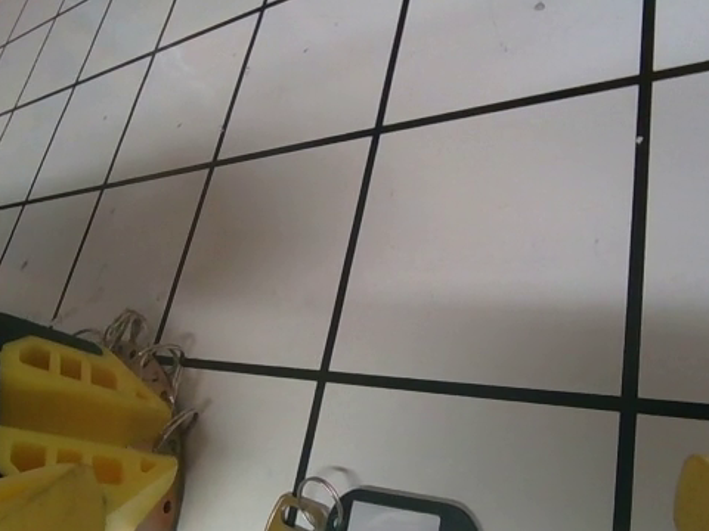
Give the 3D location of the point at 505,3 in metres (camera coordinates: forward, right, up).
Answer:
(0.221, 0.058, 0.100)

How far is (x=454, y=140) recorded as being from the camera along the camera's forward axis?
0.688 feet

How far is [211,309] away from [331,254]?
0.209 feet

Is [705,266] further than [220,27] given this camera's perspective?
No

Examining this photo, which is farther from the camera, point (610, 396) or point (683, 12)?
point (683, 12)

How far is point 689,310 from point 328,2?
8.93 inches

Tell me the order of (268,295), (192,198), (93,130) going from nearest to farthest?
(268,295), (192,198), (93,130)

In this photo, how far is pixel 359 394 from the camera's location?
0.191 m

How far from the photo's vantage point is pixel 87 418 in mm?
205

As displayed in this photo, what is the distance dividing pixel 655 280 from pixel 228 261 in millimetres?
172

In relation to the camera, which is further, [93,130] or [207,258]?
[93,130]

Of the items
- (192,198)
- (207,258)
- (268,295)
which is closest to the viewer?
(268,295)

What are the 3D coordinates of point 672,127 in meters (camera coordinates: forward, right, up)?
(0.164, 0.091, 0.040)

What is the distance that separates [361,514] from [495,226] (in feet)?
0.322

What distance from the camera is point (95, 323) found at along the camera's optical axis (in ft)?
0.984

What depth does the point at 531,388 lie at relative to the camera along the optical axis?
159 millimetres

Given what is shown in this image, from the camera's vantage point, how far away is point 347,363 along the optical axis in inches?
7.81

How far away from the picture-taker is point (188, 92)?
0.338 meters

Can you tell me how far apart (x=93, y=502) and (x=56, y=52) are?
50.7 centimetres

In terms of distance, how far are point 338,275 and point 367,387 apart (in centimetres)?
4.6

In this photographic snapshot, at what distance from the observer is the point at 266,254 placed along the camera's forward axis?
9.63 inches

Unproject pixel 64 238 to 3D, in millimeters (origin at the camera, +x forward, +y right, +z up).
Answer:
(358, -176, 17)

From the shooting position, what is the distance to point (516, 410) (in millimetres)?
159
